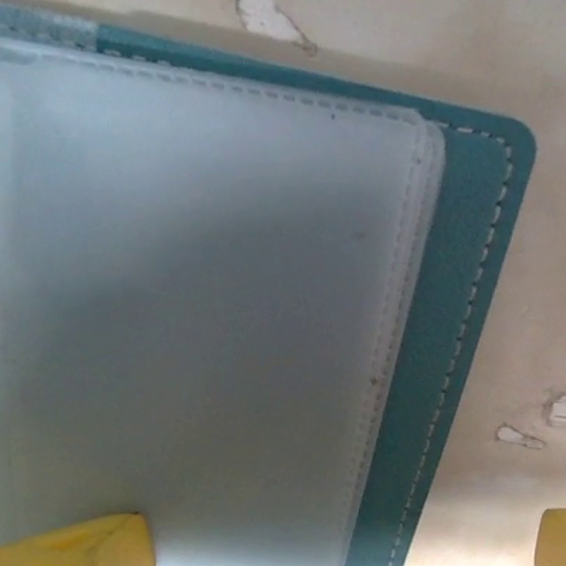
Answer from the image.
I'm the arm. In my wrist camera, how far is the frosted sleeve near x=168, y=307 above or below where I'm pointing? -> Just 40 mm up.
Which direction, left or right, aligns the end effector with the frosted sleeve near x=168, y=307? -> Left, no doubt.
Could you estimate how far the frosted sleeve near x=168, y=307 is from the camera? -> 80 mm.
